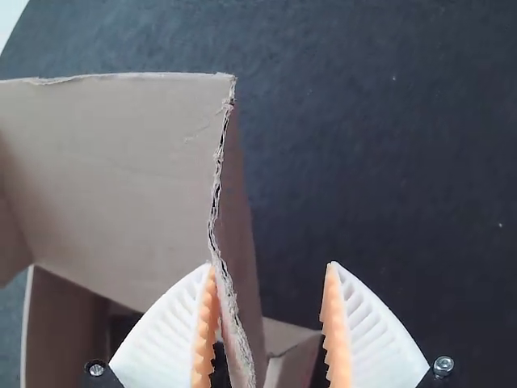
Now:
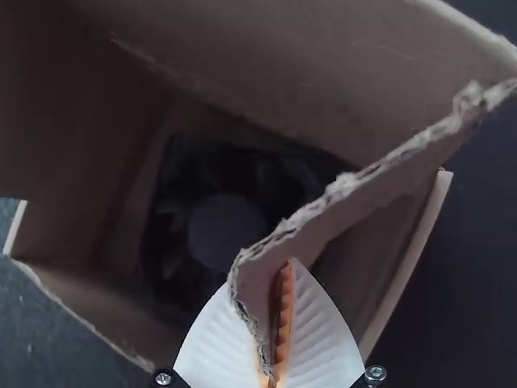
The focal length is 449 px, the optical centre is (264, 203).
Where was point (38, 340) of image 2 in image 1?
out of view
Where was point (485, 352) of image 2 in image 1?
out of view
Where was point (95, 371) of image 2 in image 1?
out of view
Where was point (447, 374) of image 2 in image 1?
out of view
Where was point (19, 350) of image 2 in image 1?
out of view
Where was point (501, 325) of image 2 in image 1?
out of view
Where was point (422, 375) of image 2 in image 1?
out of view
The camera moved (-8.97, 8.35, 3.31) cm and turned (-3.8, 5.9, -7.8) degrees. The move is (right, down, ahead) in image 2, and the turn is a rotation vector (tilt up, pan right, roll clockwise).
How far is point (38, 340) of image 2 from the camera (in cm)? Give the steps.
In image 1: out of view, so can't triangulate
Depth: about 28.6 cm
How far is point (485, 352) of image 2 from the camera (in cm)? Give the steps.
In image 1: out of view, so can't triangulate
Depth: about 22.0 cm
